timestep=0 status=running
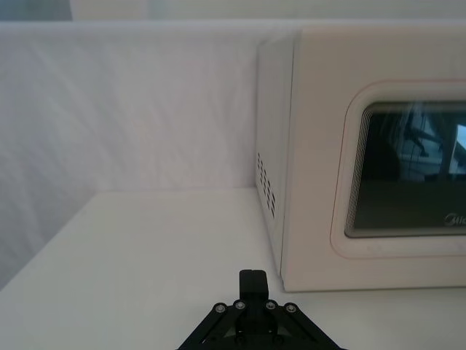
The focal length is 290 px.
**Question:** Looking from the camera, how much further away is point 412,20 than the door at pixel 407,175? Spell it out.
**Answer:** Twenty-three centimetres.

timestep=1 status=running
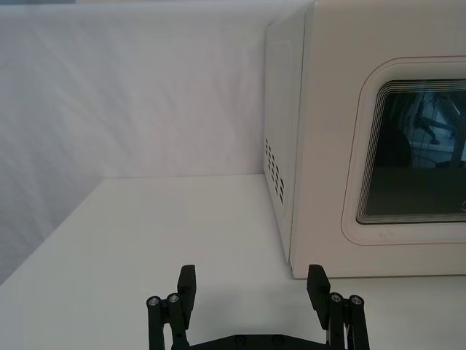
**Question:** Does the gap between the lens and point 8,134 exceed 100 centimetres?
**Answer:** No.

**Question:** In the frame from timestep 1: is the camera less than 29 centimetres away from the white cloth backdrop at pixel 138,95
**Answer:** No.

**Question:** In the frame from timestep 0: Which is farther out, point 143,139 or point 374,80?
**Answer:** Point 143,139.

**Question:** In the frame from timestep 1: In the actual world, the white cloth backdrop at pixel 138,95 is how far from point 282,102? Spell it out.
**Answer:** Twenty-eight centimetres.

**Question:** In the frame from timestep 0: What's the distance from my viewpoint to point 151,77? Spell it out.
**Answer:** Forty-seven centimetres.

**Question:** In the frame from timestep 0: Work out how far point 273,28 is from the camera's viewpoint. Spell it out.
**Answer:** Forty-six centimetres.

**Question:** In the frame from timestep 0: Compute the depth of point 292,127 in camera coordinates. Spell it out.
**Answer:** Twenty-three centimetres.

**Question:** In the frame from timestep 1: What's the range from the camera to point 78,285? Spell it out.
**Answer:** Thirty centimetres.

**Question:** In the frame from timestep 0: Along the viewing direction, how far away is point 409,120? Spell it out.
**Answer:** Twenty-three centimetres.

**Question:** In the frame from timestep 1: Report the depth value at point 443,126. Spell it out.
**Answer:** Twenty-three centimetres.

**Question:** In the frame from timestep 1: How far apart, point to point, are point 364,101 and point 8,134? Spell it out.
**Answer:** Fifty-seven centimetres.

